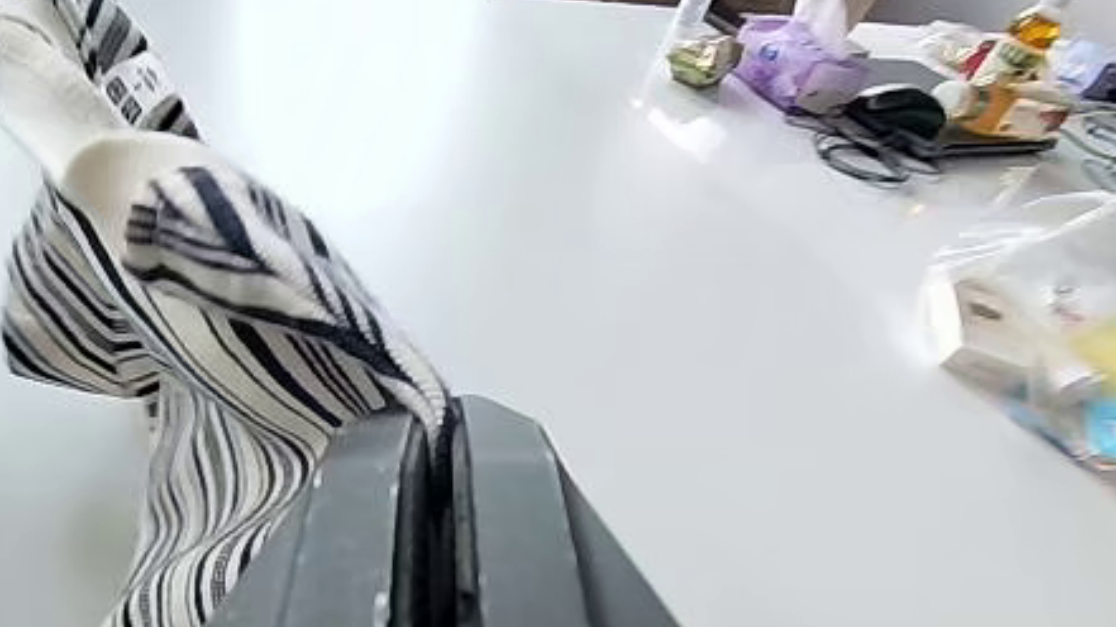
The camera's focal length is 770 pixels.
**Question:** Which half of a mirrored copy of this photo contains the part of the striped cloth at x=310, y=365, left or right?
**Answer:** Right

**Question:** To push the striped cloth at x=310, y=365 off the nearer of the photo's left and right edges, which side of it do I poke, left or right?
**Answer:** Right

